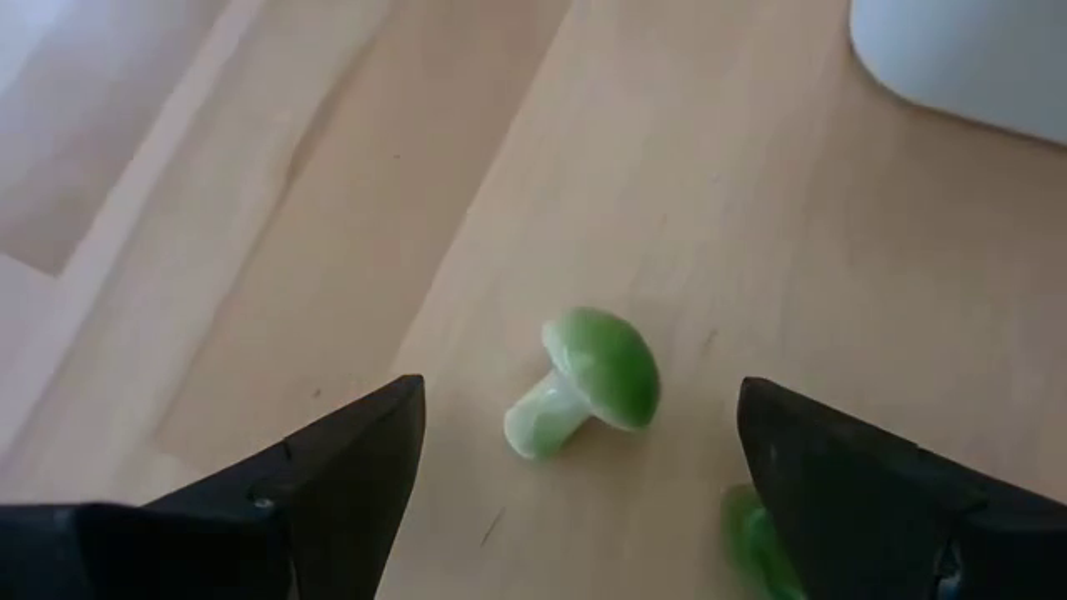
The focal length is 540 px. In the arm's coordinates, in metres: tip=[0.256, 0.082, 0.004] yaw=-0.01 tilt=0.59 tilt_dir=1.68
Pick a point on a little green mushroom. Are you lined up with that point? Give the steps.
Little green mushroom: pixel (587, 382)
Going straight down, the gripper lands at: (588, 400)
Error right in the picture ~ 0.000 m
Error up in the picture ~ 0.004 m
Picture right, in the arm's axes = (cos(yaw), sin(yaw)) = (cos(-0.01), sin(-0.01)) = (1.000, -0.010)
Picture up, in the arm's axes = (-sin(yaw), cos(yaw)) = (0.010, 1.000)
Move = error right * picture right + error up * picture up = 0.000 * (1.000, -0.010) + 0.004 * (0.010, 1.000) = (0.000, 0.004) m
Goal = tip + move = (0.256, 0.082) + (0.000, 0.004) = (0.256, 0.086) m
Distance to move = sqrt(0.000**2 + 0.004**2) = 0.004 m
Lined up (within 0.02 m)? 0.004 < 0.02, so yes
